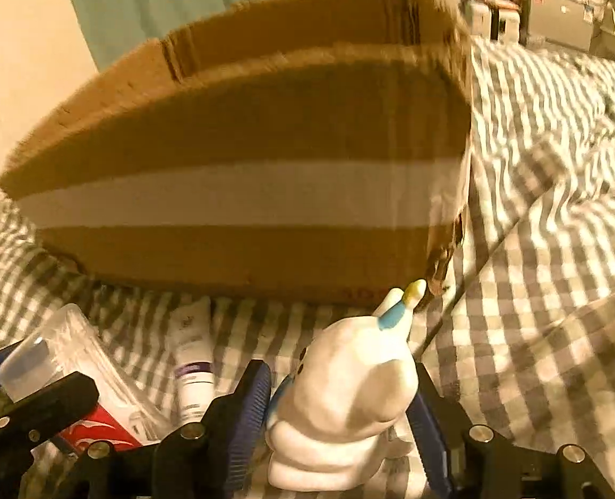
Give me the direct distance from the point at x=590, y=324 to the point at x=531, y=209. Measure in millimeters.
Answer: They're about 93 mm apart.
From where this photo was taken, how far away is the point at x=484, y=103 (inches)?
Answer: The camera is 11.1 in from the point at x=484, y=103.
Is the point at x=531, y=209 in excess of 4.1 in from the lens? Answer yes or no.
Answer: yes
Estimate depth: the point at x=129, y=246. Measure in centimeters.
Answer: About 16.8 cm.
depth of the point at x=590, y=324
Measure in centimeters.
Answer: The point at x=590, y=324 sits about 10.1 cm away.
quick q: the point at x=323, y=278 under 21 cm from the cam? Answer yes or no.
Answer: yes
